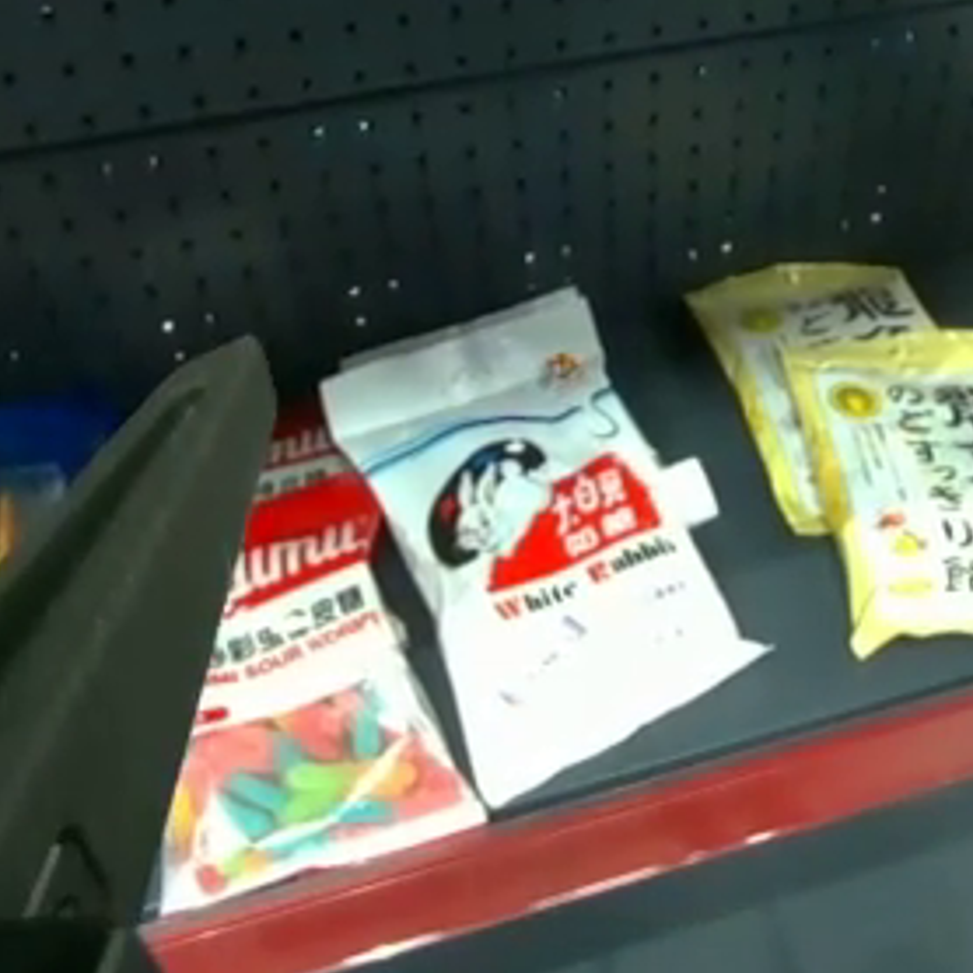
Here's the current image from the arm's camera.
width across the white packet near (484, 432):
124 mm
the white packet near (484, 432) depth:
553 mm
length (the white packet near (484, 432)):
215 mm
